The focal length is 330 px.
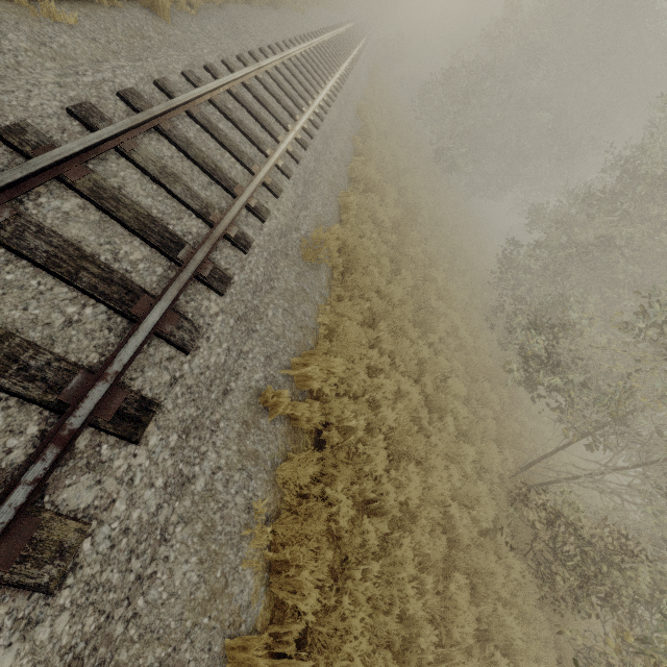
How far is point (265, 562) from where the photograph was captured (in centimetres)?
340

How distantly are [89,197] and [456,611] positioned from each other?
23.1 ft

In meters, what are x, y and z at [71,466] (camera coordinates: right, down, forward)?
(-1.89, 0.96, 2.41)

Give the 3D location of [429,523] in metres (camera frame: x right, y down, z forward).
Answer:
(1.62, 3.20, 5.62)

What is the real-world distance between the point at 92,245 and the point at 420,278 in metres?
9.37

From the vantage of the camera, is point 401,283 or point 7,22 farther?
point 401,283

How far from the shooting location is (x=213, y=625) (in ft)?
8.83

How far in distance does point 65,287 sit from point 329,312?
4221mm

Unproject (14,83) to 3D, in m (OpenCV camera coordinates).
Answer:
(-3.46, -2.70, 3.61)

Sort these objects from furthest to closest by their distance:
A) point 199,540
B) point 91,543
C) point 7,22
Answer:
point 7,22 > point 199,540 > point 91,543

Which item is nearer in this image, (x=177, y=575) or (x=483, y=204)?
(x=177, y=575)

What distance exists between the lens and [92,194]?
11.5 feet

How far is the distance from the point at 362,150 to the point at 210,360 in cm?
1166

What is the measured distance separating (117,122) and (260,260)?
231 cm

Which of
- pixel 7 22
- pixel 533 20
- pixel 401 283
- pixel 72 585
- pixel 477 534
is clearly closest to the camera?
pixel 72 585

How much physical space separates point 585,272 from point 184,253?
17.6 metres

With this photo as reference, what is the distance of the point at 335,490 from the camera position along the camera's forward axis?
4.42 meters

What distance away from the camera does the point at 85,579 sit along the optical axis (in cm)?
219

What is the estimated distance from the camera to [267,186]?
6.14 metres

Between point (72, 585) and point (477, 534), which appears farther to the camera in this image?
point (477, 534)

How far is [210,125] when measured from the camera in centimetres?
571

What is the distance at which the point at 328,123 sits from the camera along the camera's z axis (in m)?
11.0

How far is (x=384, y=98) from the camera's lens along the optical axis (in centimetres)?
2491
